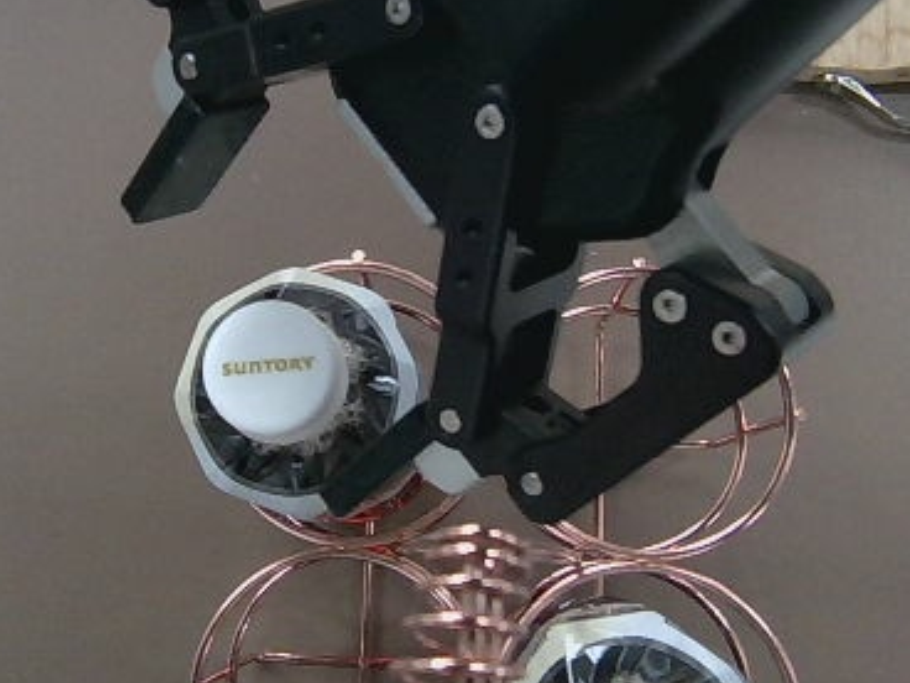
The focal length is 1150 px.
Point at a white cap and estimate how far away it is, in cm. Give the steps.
Pixel: (275, 369)
Edges: (223, 320), (328, 425)
Size in pixels = sqrt((328 - 223)**2 + (425 - 320)**2) = 148 px
Actual size ~ 4.0 cm
Depth = focal length * actual size / size in pixels = 1150 * 4.0 / 148 = 31.1 cm
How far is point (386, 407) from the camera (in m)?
0.327
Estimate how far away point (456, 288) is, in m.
0.198
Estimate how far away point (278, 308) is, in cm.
30.9
